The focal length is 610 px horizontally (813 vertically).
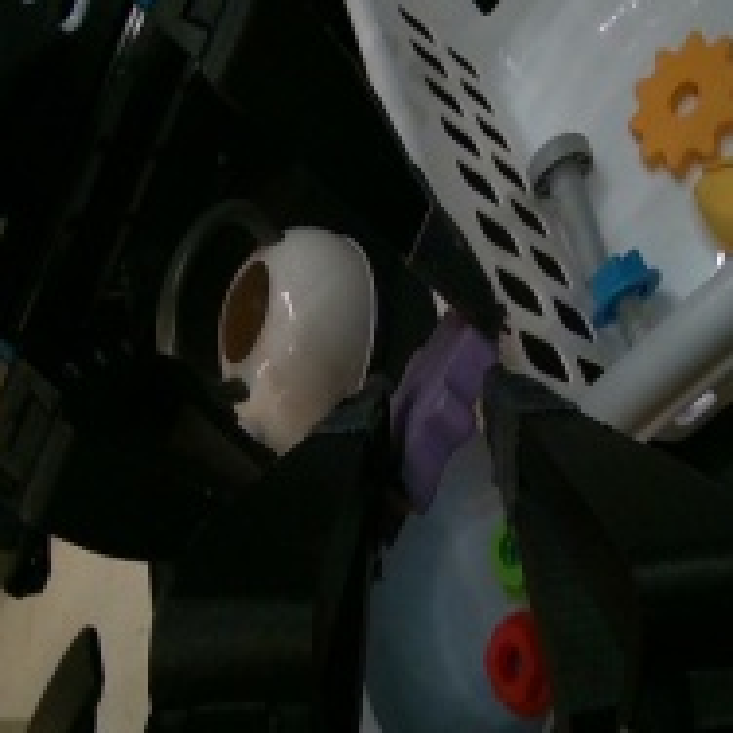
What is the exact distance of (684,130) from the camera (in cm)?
25.0

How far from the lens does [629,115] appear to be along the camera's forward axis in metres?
0.279

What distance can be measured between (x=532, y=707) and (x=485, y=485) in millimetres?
78

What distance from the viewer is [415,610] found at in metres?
0.304

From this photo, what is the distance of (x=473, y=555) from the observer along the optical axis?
0.299m

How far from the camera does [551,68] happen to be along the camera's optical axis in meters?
0.317

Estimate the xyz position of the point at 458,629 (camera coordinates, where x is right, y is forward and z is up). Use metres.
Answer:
(0.044, 0.296, -0.094)

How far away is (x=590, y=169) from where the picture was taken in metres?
0.281

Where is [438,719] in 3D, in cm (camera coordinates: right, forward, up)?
(3.3, 28.0, -11.9)

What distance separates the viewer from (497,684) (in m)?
0.262

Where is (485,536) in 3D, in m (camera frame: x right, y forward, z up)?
(0.058, 0.297, -0.061)

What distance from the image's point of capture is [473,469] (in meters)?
0.301

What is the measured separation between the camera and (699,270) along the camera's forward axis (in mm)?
241
